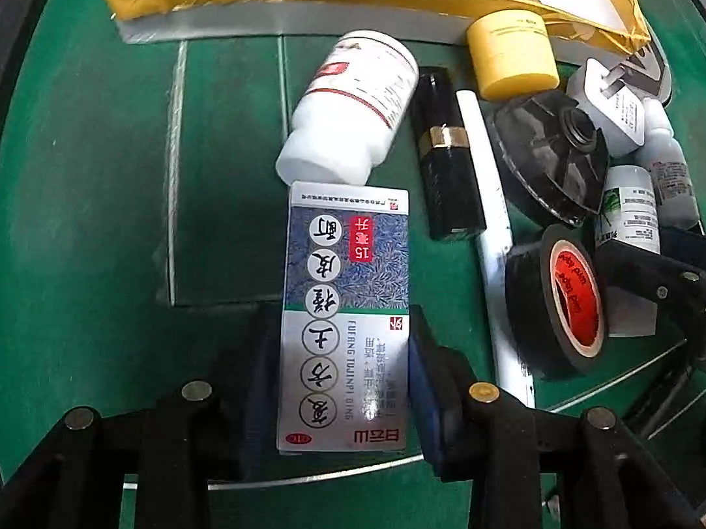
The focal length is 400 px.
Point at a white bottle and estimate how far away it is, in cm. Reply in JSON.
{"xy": [349, 113], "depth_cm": 12.1}
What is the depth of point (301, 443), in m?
0.087
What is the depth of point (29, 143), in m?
0.128
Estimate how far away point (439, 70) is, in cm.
15.9
